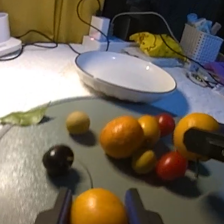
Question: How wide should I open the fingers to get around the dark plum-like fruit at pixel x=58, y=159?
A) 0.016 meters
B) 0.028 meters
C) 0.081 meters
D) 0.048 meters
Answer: B

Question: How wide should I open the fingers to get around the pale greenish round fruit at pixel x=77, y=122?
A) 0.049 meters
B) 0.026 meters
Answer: B

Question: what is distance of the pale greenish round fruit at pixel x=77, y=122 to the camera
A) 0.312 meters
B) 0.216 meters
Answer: B

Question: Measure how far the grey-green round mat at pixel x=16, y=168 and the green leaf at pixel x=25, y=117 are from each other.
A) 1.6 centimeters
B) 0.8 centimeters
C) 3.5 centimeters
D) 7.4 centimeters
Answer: D

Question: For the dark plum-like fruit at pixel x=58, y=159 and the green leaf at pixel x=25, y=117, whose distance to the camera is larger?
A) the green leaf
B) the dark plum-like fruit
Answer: A

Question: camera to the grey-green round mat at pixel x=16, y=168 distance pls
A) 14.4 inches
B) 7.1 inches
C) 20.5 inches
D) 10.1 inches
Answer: B

